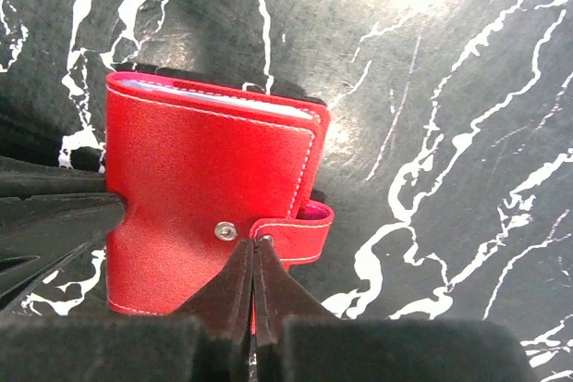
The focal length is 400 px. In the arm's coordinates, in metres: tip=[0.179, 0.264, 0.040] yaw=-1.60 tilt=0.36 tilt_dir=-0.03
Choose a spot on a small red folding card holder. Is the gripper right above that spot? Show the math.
Small red folding card holder: at (215, 147)
Where the gripper would land: (253, 232)
Offset right in the image ~ -0.013 m
Offset up in the image ~ 0.035 m
Image right, in the arm's axes = (cos(yaw), sin(yaw)) = (cos(-1.60), sin(-1.60)) = (-0.029, -1.000)
Image up, in the arm's axes = (-sin(yaw), cos(yaw)) = (1.000, -0.029)
Move = offset right * image right + offset up * image up = -0.013 * (-0.029, -1.000) + 0.035 * (1.000, -0.029) = (0.035, 0.012) m
Goal = tip + move = (0.179, 0.264) + (0.035, 0.012) = (0.214, 0.276) m
Distance to move = sqrt(0.035**2 + 0.012**2) = 0.037 m
Lined up (within 0.02 m)? 0.037 >= 0.02, so no
